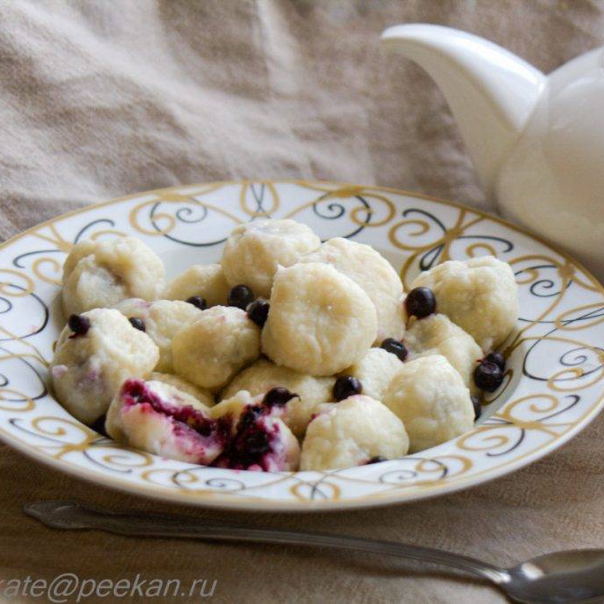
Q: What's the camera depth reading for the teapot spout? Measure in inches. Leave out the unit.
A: 24.5
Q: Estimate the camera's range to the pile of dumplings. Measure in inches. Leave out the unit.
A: 20.5
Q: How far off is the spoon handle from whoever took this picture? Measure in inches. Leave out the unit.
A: 19.1
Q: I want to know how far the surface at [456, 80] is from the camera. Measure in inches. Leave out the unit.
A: 24.6
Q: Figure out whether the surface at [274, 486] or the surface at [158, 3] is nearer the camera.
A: surface at [274, 486]
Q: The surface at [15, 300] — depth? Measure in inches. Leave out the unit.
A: 22.1
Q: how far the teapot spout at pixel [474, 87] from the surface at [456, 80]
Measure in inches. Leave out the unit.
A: 0.3
